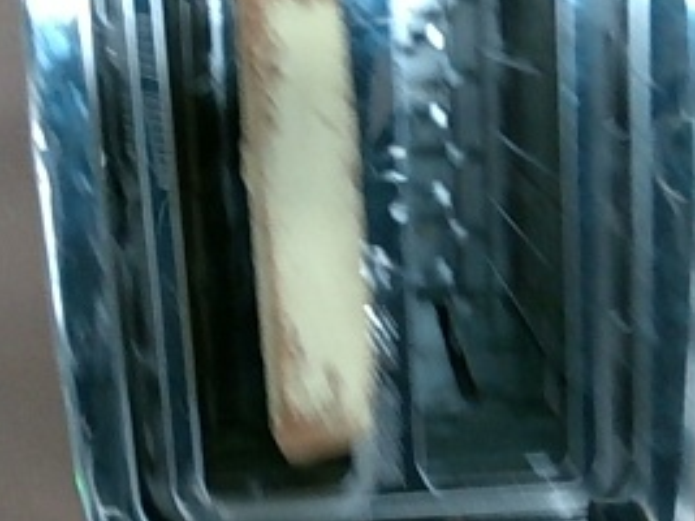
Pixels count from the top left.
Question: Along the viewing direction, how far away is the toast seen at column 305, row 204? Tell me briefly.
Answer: 211 mm, roughly.

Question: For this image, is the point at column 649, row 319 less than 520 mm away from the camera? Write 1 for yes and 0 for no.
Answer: 1

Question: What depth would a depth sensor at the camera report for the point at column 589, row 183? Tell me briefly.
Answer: That's 235 mm.

